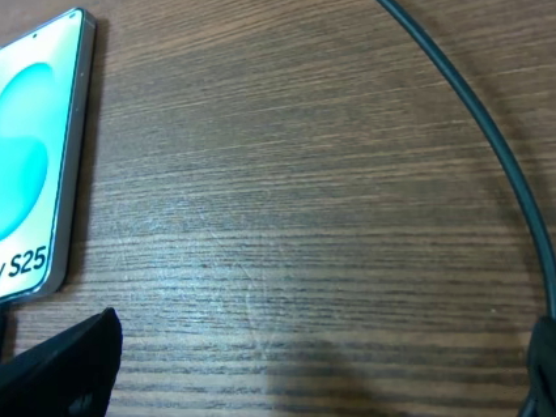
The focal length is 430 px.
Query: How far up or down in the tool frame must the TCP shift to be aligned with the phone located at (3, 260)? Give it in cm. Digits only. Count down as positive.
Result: 2.6
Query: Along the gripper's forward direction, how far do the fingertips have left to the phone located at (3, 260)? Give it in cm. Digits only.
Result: 6.5
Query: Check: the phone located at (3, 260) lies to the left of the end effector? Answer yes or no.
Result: Yes.
